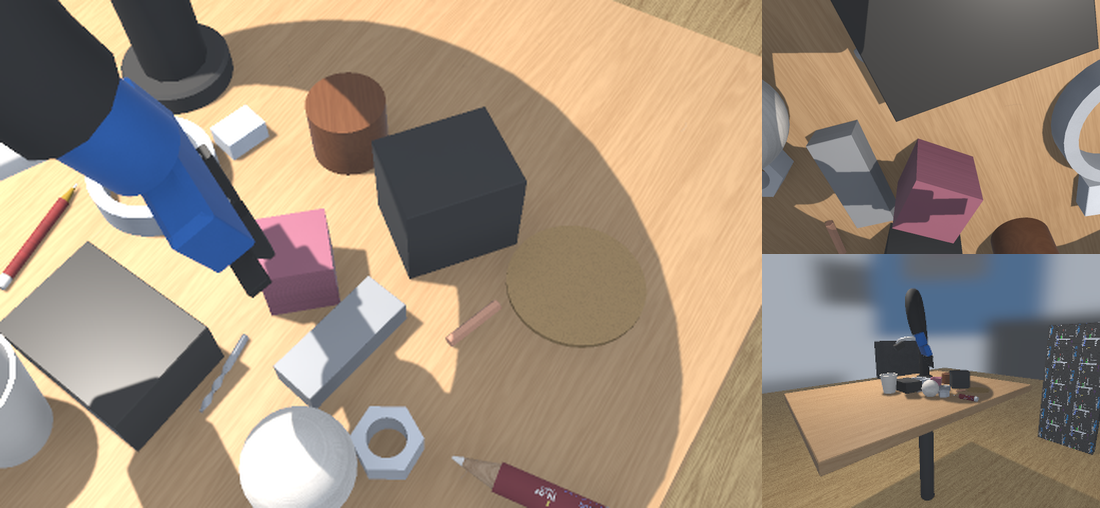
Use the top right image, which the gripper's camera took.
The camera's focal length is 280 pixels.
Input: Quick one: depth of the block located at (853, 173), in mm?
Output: Around 209 mm.
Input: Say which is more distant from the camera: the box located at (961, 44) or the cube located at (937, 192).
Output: The cube.
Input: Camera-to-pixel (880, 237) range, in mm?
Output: Around 280 mm.
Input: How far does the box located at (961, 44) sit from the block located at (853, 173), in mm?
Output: Around 125 mm.
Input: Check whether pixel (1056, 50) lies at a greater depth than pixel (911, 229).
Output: No.
